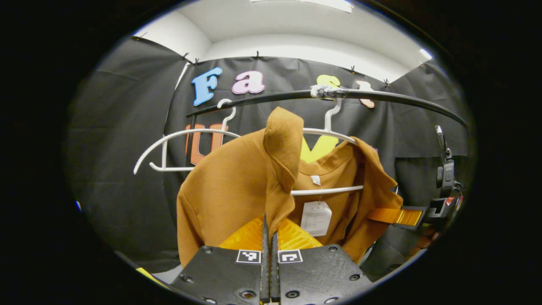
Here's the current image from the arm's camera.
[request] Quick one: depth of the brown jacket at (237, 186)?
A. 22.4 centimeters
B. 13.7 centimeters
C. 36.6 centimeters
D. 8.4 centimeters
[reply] B.
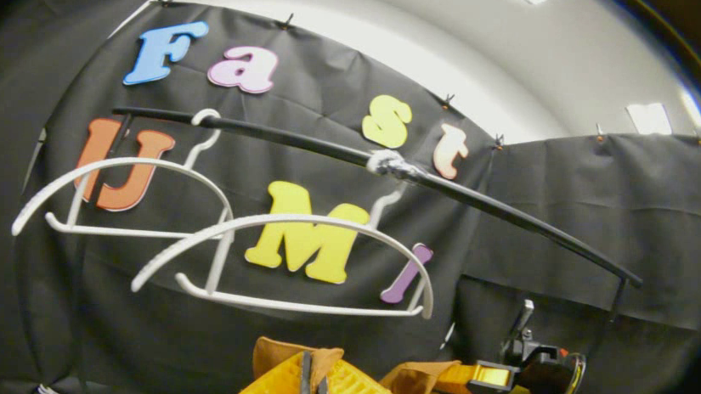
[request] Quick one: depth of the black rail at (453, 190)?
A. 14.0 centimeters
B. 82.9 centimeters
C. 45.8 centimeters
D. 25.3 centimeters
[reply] D.
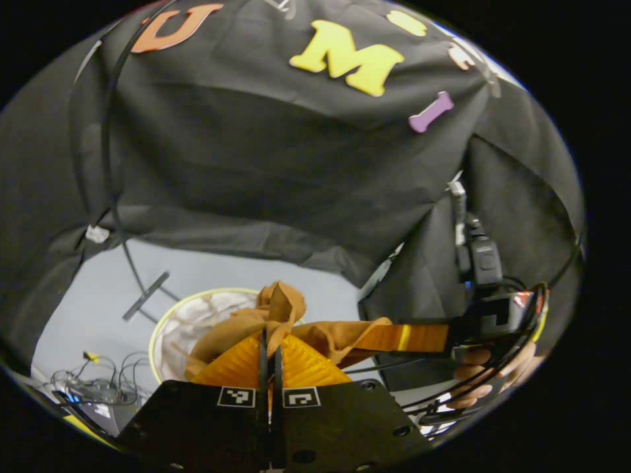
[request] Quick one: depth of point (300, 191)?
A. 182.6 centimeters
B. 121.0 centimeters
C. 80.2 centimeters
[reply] C.
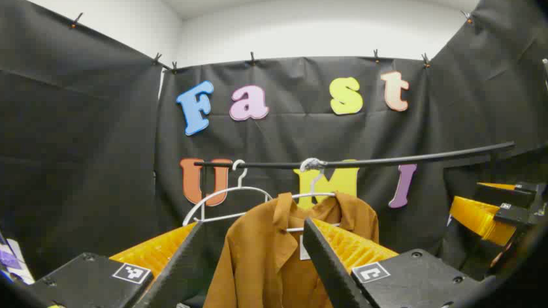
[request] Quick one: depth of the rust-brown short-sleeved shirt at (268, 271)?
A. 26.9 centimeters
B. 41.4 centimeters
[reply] B.
